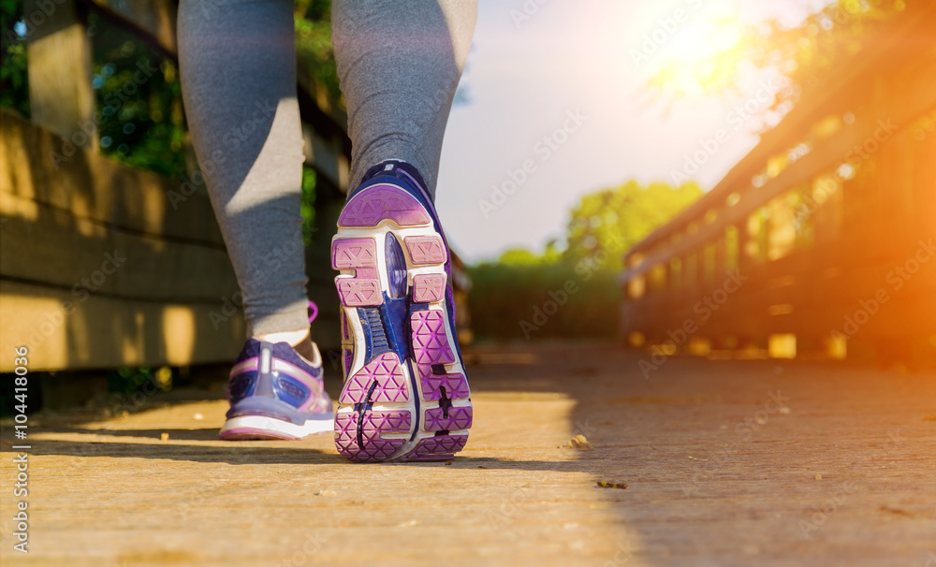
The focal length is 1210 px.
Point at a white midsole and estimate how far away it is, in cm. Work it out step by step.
Location: (279, 425)
Edges: (225, 423), (333, 428)
Apparent size = sqrt((333 - 225)^2 + (428 - 423)^2) = 108 px
Actual size ≈ 10.1 cm
Distance from the camera = focal length * actual size / apparent size = 1210 * 10.1 / 108 = 113.2 cm
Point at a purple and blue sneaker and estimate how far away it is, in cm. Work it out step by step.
Location: (396, 324)
Edges: (385, 164), (407, 458)
Apparent size = sqrt((407 - 385)^2 + (458 - 164)^2) = 295 px
Actual size ≈ 26.2 cm
Distance from the camera = focal length * actual size / apparent size = 1210 * 26.2 / 295 = 107.5 cm
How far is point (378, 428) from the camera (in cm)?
106.9
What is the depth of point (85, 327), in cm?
125.0
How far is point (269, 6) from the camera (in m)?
1.14
